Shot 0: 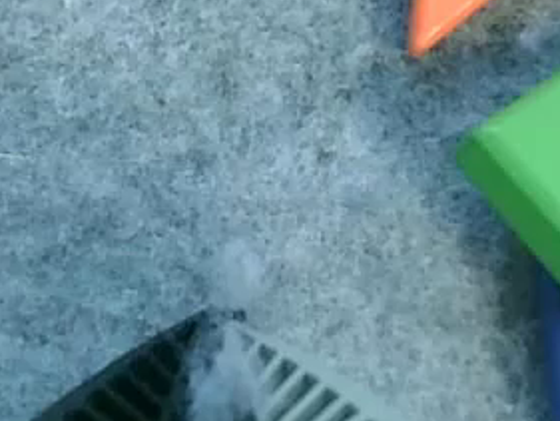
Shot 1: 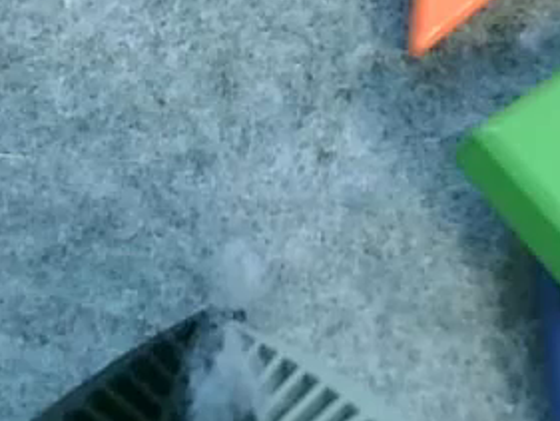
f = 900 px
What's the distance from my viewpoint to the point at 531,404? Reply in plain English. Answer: About 128 mm from the camera.
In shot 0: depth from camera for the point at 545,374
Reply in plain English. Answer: The point at 545,374 sits about 124 mm away.
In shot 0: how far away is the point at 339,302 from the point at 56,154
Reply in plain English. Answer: roughly 47 mm
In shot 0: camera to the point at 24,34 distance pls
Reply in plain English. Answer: That's 133 mm.
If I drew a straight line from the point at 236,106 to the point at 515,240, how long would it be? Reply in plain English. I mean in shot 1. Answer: Estimated: 44 mm.
